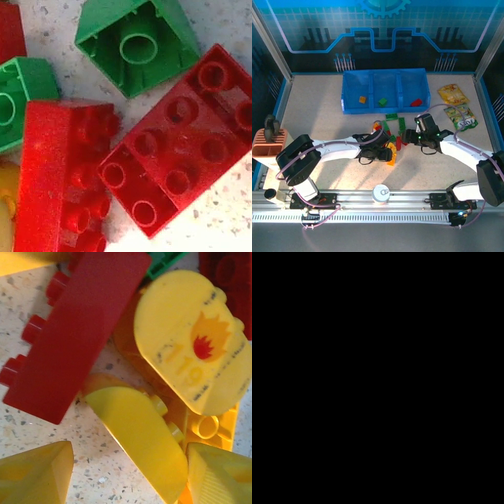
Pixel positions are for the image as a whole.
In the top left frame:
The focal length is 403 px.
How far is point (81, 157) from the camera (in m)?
0.141
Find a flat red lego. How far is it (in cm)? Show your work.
Pixel: (195, 139)
Edges: (151, 108), (219, 176)
Size in the image = sqrt((219 - 151)^2 + (176 - 108)^2) = 96 px
Real size: about 3.1 cm
Depth = focal length * real size / size in the image = 403 * 3.1 / 96 = 13.0 cm
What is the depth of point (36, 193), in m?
0.139
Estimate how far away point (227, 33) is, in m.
0.145
